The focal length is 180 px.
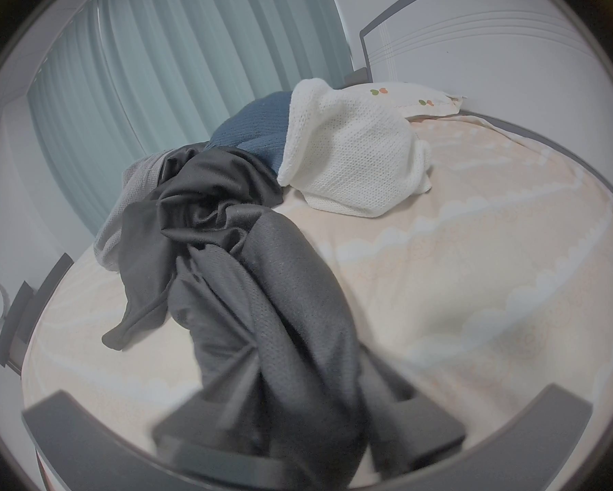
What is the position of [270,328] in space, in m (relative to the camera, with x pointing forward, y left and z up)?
(0.067, 0.015, -0.034)

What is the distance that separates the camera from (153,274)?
121mm

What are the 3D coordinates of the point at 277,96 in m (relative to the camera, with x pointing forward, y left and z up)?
(0.152, 0.030, 0.156)

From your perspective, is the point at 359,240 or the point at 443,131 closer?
the point at 359,240

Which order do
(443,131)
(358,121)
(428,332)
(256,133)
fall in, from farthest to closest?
(443,131) → (256,133) → (358,121) → (428,332)

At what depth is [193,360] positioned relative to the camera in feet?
0.26

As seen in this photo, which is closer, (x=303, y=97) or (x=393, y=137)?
(x=303, y=97)

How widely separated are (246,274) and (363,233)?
8.2 centimetres

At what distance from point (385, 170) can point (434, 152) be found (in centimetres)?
16.1

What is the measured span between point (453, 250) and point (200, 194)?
0.651 ft

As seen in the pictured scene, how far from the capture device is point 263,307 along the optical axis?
0.246ft

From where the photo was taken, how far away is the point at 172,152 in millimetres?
228

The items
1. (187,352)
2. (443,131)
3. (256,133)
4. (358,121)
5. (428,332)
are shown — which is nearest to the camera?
(428,332)

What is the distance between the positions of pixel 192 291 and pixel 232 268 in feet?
0.10

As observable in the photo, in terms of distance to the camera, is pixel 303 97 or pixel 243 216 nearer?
pixel 303 97

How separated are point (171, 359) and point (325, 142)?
178 millimetres

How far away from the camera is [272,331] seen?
0.07 meters

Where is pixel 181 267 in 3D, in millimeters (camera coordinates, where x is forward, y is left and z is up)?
(127, 103, -18)

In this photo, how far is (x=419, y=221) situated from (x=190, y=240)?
0.580 feet

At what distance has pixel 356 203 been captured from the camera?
0.434 ft

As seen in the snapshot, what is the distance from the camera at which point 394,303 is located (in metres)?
0.08

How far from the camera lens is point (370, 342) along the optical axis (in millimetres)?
69

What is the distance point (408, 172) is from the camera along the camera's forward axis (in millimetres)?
120
